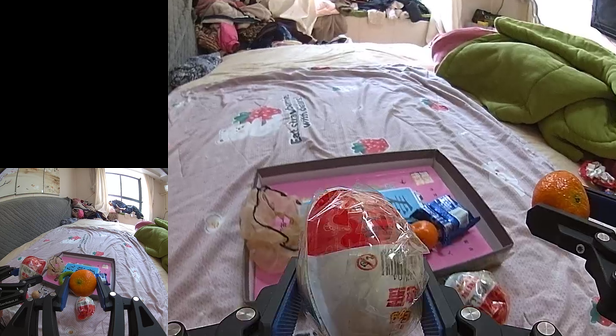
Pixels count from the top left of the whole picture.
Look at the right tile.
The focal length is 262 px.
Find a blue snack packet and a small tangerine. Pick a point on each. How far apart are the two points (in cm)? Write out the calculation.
Blue snack packet: at (450, 219), depth ≈ 30.0 cm
Small tangerine: at (425, 232), depth ≈ 28.3 cm
Difference in the image plane ≈ 3.7 cm
Depth difference = 30.0 - 28.3 = 1.7 cm
Distance = √(difference in the image plane² + depth difference²) = √(3.7² + 1.7²) = 4.1 cm
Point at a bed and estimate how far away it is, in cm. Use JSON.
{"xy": [323, 109], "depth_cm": 59.4}
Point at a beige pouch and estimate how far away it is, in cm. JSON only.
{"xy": [270, 232], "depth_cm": 25.8}
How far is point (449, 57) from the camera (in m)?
0.755
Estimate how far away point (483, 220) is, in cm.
32.2
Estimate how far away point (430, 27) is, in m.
2.460
